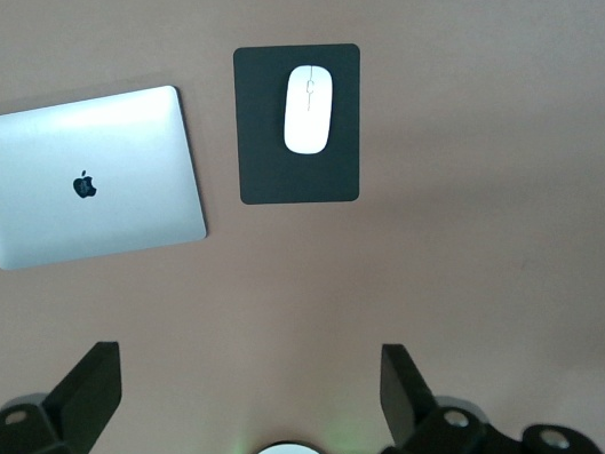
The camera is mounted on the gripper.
How far does the camera sit from the mouse at pixel (309, 105)? 56.7 cm
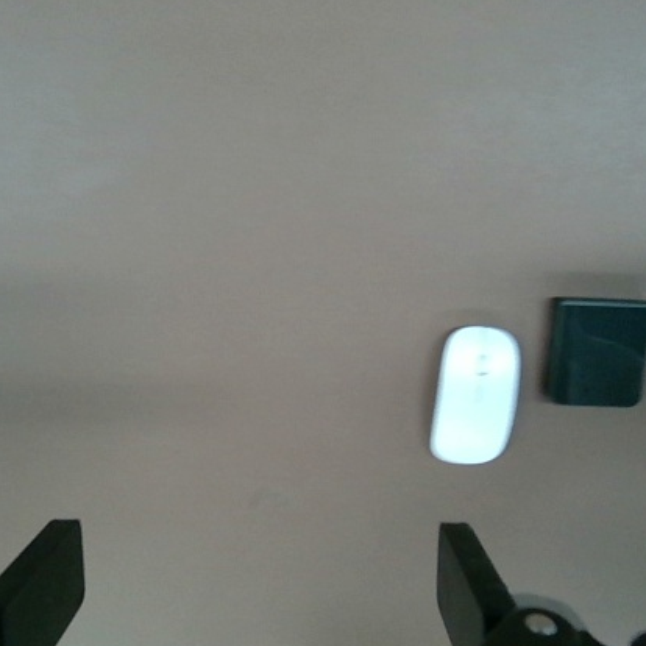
How far does the camera sit from the white mouse at pixel (478, 375)? 46.1 cm
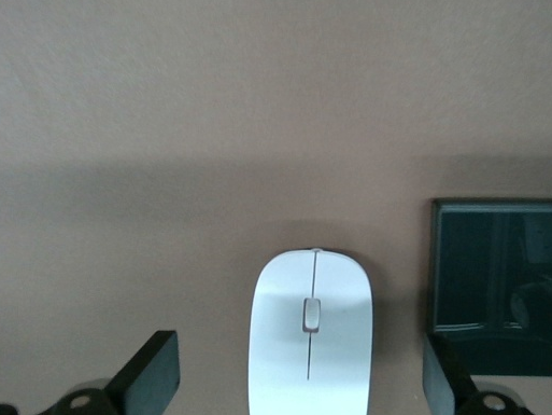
How far does the camera sit from the mouse at pixel (310, 318)? 18.8 cm
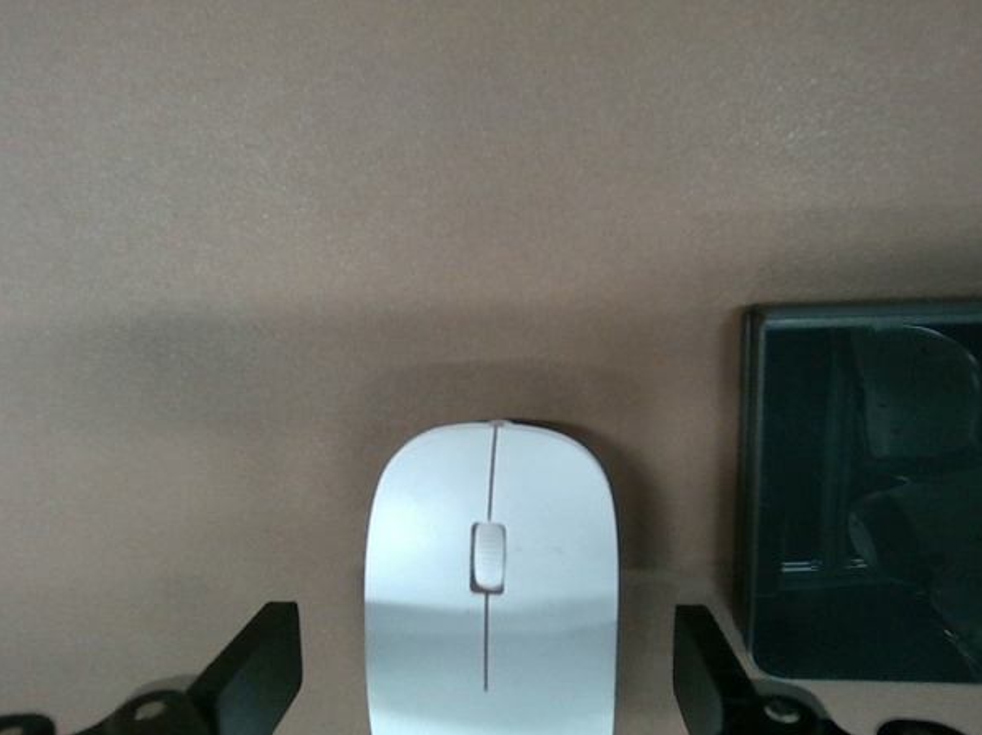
How far does the camera sit from the mouse at pixel (491, 542)? 13.5 cm
